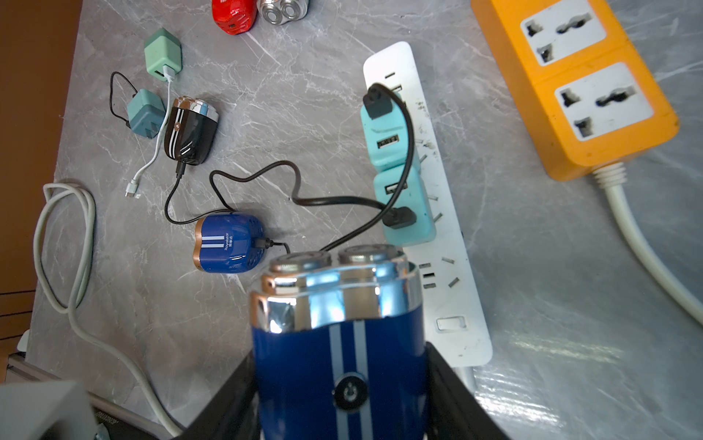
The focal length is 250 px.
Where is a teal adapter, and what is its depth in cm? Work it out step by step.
Pixel: (162, 44)
Edge pixels: (145, 56), (181, 52)
Apparent span = sqrt((181 - 145)^2 + (56 - 52)^2) = 36 px
True span: about 4.6 cm
Depth = focal length * true span / apparent span = 250 * 4.6 / 36 = 31.9 cm
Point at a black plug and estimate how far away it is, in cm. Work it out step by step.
Pixel: (401, 217)
Edge pixels: (382, 220), (416, 215)
Apparent span = sqrt((416 - 382)^2 + (220 - 215)^2) = 34 px
True span: about 1.7 cm
Depth = focal length * true span / apparent span = 250 * 1.7 / 34 = 12.5 cm
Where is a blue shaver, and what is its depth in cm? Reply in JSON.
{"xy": [340, 359], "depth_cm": 6.7}
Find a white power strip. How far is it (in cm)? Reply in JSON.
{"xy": [455, 321], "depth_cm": 15.9}
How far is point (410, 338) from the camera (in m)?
0.071
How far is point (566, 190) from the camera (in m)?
0.165
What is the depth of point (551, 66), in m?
0.150
